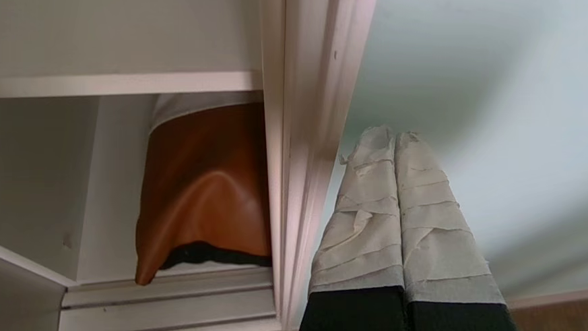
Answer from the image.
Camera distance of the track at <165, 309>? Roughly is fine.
0.64 m

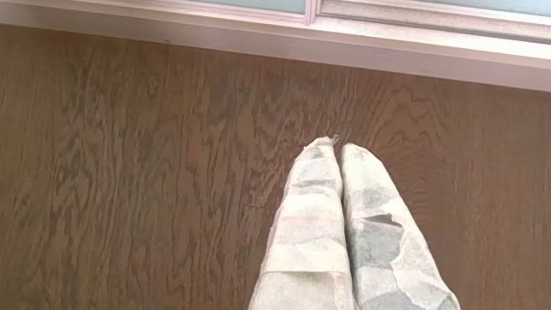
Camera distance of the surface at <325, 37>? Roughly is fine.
0.75 m

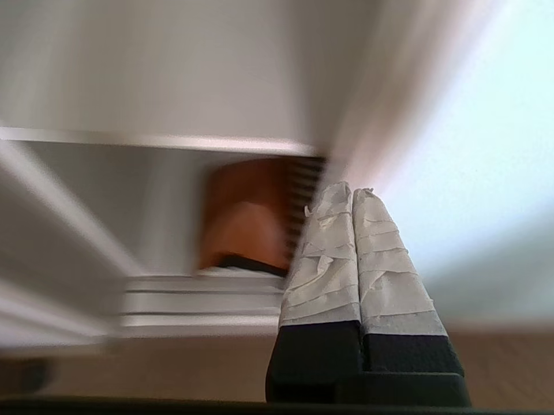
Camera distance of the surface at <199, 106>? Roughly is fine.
0.36 m

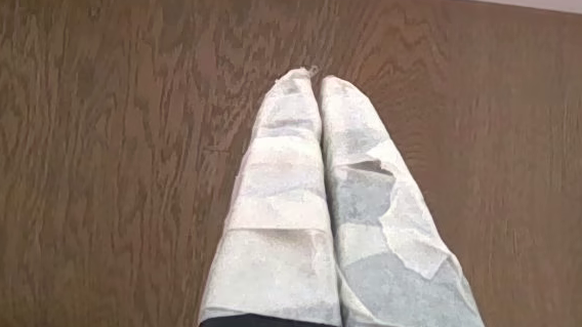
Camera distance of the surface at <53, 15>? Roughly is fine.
0.76 m

